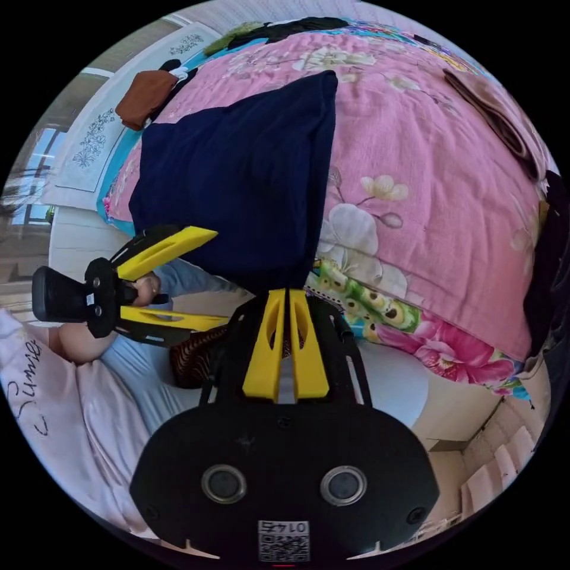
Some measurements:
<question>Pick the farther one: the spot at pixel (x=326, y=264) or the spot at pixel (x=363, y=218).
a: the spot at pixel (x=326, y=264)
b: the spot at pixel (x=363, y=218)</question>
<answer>a</answer>
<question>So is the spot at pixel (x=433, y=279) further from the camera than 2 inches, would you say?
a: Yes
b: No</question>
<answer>a</answer>
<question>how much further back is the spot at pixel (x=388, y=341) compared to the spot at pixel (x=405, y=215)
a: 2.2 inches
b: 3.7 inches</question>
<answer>a</answer>
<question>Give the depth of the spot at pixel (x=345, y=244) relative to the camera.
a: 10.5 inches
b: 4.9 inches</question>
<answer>b</answer>
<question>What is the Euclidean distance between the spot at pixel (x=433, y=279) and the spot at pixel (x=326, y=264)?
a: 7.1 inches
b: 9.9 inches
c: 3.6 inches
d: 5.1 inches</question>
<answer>c</answer>
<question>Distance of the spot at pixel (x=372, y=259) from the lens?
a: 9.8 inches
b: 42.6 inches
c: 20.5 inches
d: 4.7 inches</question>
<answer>d</answer>
